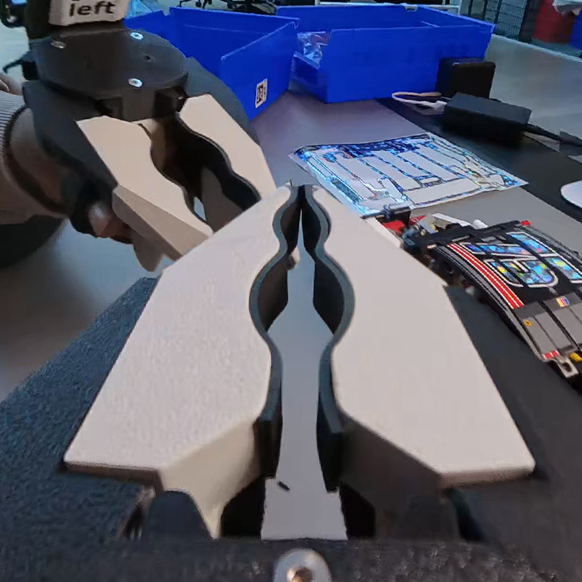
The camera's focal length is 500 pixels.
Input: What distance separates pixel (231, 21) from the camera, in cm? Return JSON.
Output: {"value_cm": 69.6}
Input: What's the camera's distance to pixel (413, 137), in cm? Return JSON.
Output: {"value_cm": 59.3}
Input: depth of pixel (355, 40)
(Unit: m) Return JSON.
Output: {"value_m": 0.636}
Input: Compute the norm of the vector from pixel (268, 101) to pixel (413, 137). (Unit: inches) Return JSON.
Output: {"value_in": 8.4}
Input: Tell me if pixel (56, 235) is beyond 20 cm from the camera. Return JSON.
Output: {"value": true}
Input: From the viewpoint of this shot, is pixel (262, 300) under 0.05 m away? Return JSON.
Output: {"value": false}
